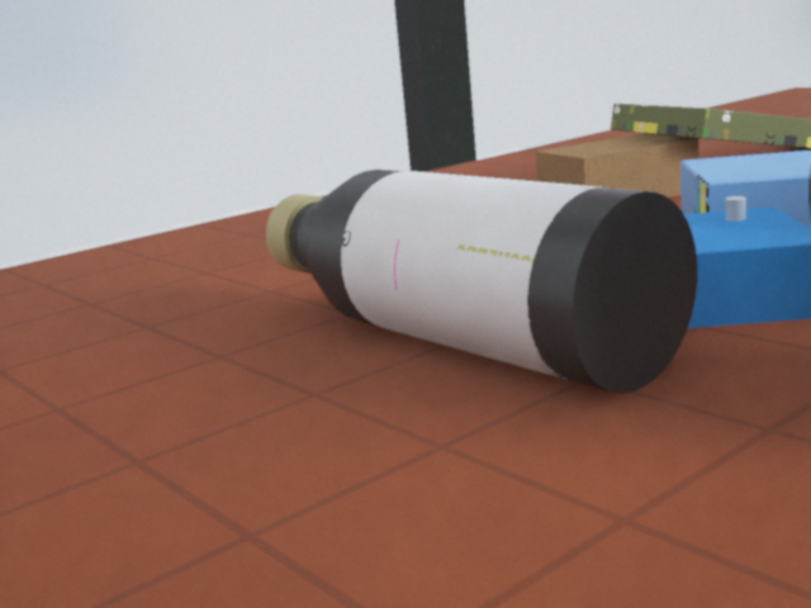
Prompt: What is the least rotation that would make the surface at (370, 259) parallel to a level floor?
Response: 78 deg.

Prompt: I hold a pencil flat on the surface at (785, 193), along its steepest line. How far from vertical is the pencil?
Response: 0 deg.

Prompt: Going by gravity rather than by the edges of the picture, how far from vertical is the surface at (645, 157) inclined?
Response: 0 deg.

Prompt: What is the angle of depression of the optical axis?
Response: 16 deg.

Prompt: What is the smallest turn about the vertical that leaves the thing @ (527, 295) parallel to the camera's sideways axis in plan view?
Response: 50 deg.

